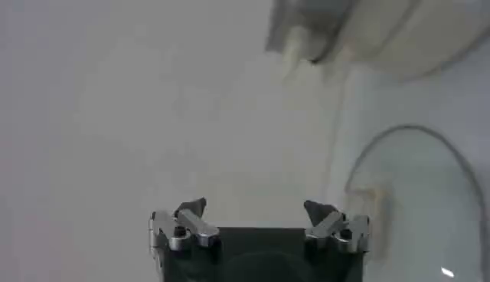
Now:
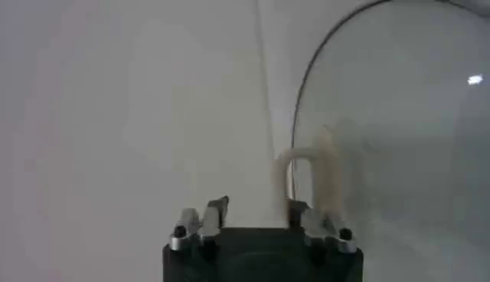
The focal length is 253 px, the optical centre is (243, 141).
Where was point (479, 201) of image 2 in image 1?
[444, 243]
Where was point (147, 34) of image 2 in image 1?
[263, 76]
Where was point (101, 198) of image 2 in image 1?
[198, 177]
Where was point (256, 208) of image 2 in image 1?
[300, 220]
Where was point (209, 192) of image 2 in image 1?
[270, 198]
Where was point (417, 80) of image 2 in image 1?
[434, 177]
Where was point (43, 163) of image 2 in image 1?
[170, 142]
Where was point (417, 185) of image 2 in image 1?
[419, 230]
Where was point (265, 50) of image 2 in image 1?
[342, 110]
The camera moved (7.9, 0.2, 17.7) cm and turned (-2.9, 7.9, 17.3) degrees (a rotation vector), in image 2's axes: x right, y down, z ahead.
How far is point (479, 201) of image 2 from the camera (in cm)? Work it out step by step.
Same point in image 1: (444, 243)
Lens distortion: small
Without the rotation = (444, 243) rotated by (2.9, -7.9, -17.3) degrees = (407, 168)
Shift in x = 407 - 479 = -72 px
Pixels from centre = 407 - 243 = 164 px
Depth = (focal length × move right - pixels from centre × move ahead) / shift = (253 × 7.9 - 164 × 17.7) / (-72) = (1998.7 - 2902.8) / (-72) = -904.1 / (-72) = 12.6 cm
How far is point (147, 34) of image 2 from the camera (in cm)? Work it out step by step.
Same point in image 1: (263, 76)
Lens distortion: small
Without the rotation = (263, 76) rotated by (2.9, -7.9, -17.3) degrees = (206, 64)
Shift in x = 206 - 147 = 59 px
Pixels from centre = 206 - 243 = -37 px
Depth = (focal length × move right - pixels from centre × move ahead) / shift = (253 × 7.9 - (-37) × 17.7) / 59 = (1998.7 - (-654.9)) / 59 = 2653.6 / 59 = 45.0 cm
